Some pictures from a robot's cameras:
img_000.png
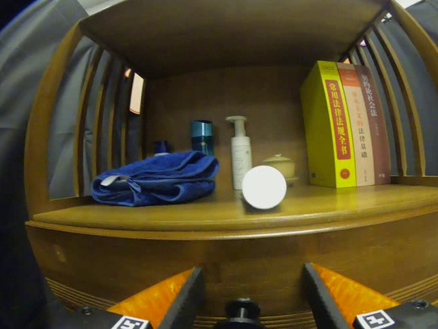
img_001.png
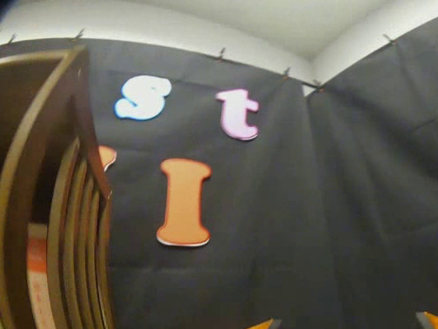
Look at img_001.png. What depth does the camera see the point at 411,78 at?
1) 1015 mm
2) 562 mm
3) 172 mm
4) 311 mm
1
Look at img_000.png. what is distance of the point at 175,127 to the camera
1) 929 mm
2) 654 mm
2
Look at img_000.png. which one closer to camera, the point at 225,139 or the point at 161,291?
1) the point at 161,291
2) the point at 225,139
1
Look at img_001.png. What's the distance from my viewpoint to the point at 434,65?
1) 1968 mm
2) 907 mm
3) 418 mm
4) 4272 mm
2
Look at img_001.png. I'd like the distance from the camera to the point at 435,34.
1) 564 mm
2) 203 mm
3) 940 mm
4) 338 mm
3
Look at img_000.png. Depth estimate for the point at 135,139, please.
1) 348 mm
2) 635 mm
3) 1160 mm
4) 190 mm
2
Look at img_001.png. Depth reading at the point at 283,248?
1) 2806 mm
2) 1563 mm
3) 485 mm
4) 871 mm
4
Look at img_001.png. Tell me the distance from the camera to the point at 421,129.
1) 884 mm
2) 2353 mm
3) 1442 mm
1
